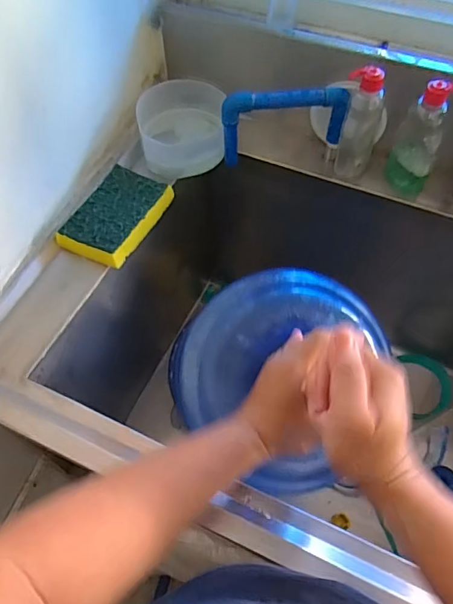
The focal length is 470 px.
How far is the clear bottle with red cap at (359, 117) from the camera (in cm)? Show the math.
Edges: (379, 67), (347, 181)
Physical span ~ 16.5 cm
Span in pixels = sqrt((379 - 347)**2 + (181 - 67)**2) = 118 px
Depth = focal length * physical span / span in pixels = 470 * 16.5 / 118 = 65.7 cm
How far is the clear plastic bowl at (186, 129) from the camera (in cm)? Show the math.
Edges: (179, 79), (179, 179)
Physical span ~ 15.3 cm
Span in pixels = 179 - 79 = 100 px
Depth = focal length * physical span / span in pixels = 470 * 15.3 / 100 = 71.9 cm
